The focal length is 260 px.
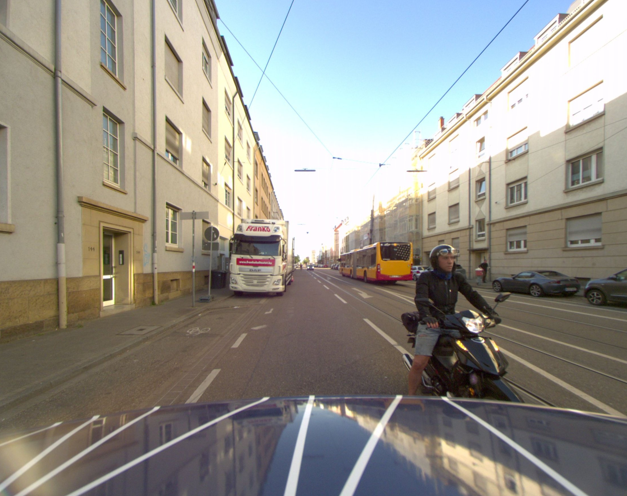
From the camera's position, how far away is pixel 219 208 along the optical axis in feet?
55.3

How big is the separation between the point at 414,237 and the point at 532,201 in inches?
604

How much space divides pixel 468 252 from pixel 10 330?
2648 centimetres

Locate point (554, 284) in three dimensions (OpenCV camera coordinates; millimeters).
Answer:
(10716, 1644, 11428)

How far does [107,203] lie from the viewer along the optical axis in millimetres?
7184

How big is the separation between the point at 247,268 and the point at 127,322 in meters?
5.19

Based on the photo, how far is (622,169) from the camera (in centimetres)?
1224

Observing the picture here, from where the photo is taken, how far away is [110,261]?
7.69m

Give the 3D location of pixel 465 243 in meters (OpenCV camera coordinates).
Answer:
(13.64, -0.39, 23.34)

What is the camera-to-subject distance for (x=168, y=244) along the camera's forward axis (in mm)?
10622

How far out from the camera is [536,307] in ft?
31.6

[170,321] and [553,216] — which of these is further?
[553,216]

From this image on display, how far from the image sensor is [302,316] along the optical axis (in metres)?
8.03

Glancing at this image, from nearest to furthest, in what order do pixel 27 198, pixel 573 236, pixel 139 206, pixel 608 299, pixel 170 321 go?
pixel 27 198 → pixel 170 321 → pixel 139 206 → pixel 608 299 → pixel 573 236

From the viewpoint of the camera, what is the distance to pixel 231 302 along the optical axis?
11.2 m

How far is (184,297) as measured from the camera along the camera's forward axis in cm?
1135

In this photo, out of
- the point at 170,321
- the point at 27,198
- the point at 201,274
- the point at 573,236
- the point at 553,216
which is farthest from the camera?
the point at 553,216

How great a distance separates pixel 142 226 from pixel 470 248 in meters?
23.7

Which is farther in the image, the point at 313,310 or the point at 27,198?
the point at 313,310

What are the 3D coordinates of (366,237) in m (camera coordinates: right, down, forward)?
(10.34, -1.96, 50.53)

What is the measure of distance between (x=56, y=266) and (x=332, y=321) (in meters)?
6.52

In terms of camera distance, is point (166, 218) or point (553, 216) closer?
point (166, 218)

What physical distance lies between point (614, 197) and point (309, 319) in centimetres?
1561
